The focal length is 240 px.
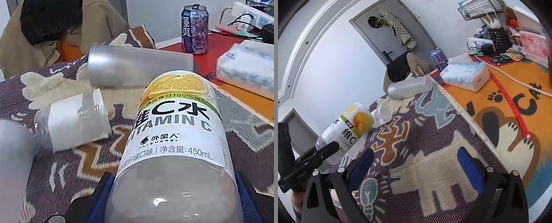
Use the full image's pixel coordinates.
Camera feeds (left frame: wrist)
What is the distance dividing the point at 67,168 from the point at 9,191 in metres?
0.092

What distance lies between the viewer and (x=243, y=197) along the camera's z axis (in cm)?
9.5

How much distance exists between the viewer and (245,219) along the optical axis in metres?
0.088

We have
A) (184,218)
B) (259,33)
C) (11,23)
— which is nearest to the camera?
(184,218)

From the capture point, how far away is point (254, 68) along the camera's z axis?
37.6 cm

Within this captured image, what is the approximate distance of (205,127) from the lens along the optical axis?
0.120 metres

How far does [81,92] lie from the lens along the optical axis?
17.97 inches

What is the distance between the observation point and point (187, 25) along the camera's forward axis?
50.5 cm

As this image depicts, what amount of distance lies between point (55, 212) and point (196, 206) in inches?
8.89

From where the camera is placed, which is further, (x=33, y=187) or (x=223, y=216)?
(x=33, y=187)

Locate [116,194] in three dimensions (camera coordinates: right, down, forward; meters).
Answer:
(-0.010, 0.038, 0.103)

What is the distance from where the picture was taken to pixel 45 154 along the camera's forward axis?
33.4cm

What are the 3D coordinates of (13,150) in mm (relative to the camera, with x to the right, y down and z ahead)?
(-160, 48, 269)

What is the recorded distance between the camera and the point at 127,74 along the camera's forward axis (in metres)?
0.424

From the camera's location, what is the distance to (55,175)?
30.2 centimetres

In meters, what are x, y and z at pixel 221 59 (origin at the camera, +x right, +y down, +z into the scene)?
(0.155, -0.099, 0.414)

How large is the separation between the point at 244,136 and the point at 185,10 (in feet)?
1.086

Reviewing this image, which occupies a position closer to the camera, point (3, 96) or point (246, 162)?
point (246, 162)

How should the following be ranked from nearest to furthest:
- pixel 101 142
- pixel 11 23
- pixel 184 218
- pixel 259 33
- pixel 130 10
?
1. pixel 184 218
2. pixel 101 142
3. pixel 259 33
4. pixel 11 23
5. pixel 130 10

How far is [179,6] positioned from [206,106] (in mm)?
1294

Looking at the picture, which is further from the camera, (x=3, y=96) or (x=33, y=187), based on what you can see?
(x=3, y=96)

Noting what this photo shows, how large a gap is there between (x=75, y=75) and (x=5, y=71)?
2.131 feet

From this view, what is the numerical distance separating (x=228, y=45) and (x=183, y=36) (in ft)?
0.461
